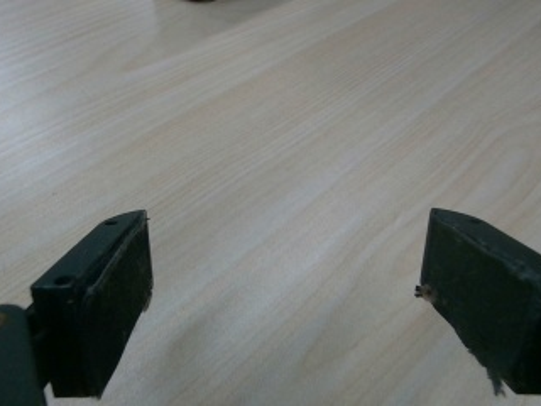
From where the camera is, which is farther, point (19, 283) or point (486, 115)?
point (486, 115)

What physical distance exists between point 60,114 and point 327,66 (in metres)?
0.15

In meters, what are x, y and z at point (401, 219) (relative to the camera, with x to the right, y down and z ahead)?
(0.054, 0.007, 0.153)

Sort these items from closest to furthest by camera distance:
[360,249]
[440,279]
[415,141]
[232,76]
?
[440,279] → [360,249] → [415,141] → [232,76]

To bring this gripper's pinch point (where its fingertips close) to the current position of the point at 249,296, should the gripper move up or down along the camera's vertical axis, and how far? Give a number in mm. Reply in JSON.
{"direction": "down", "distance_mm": 26}

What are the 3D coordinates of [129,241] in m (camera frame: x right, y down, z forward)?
(-0.032, 0.009, 0.083)

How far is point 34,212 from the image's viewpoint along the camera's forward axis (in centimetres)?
14.5

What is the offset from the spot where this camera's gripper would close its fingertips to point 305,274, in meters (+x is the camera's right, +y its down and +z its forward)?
(0.007, 0.019, 0.022)

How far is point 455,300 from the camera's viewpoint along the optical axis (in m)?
0.09

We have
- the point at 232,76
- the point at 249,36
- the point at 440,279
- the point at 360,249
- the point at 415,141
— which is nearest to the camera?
the point at 440,279

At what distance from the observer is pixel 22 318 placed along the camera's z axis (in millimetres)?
61

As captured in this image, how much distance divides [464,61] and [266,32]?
0.405 ft

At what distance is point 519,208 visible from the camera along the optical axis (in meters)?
0.16

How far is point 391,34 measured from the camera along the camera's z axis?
9.51 inches

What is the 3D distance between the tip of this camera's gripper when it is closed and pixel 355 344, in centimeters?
4.6

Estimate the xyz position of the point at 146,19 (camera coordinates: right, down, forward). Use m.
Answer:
(-0.082, -0.121, 0.239)

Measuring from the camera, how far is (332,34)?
238 millimetres

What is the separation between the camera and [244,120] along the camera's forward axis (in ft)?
0.60

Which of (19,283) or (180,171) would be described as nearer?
(19,283)

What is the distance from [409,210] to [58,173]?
0.15 meters

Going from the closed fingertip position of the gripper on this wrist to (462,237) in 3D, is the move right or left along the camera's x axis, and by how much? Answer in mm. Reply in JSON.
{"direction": "right", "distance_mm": 36}

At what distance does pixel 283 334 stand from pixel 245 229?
0.04 meters

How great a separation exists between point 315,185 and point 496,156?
0.09 metres

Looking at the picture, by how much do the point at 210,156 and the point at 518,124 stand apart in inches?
6.27

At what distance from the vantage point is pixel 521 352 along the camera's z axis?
0.07m

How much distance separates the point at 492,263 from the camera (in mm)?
73

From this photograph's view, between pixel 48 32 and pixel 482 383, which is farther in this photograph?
pixel 48 32
